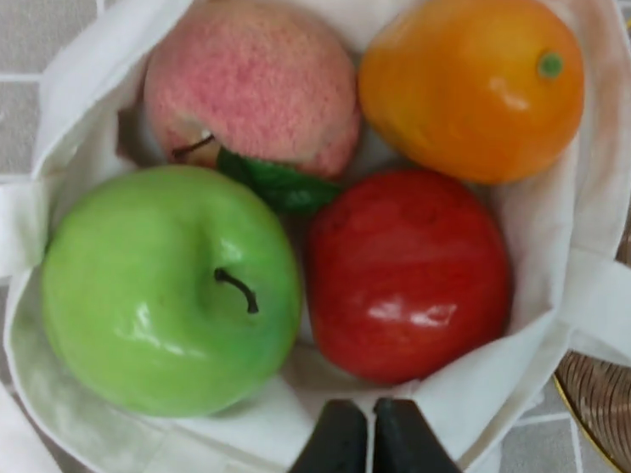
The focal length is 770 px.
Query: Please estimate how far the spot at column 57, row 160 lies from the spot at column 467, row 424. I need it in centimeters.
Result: 14.7
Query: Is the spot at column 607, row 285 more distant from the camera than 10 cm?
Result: Yes.
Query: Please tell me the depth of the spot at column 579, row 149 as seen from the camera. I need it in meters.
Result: 0.249
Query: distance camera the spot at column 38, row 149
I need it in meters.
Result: 0.220
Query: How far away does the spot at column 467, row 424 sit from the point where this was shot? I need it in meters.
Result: 0.240
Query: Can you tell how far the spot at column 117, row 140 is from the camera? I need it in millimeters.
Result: 272
